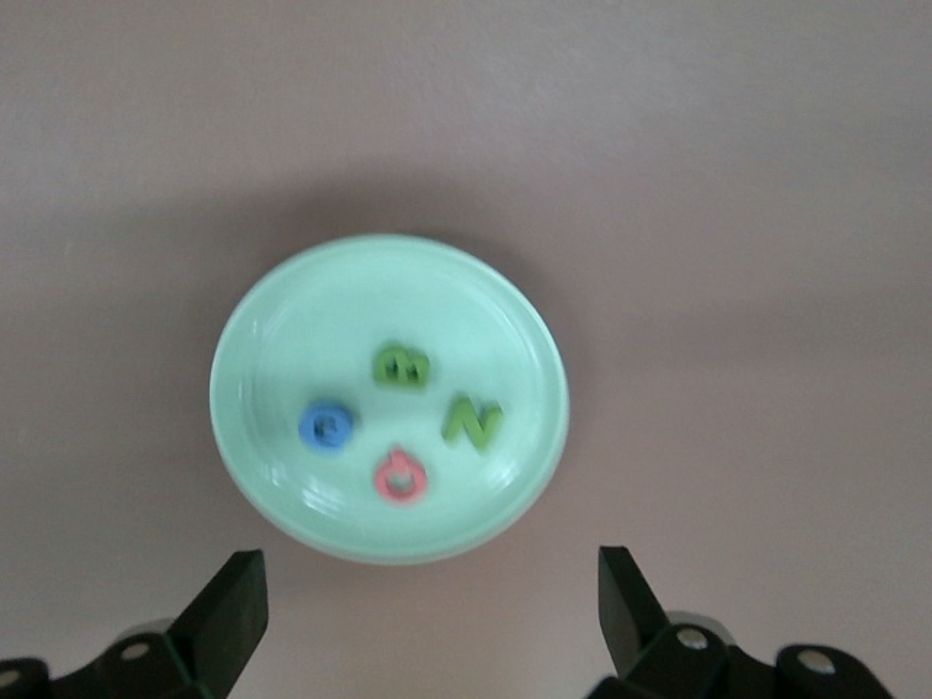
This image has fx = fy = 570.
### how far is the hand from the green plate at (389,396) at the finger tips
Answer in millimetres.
About 180 millimetres.

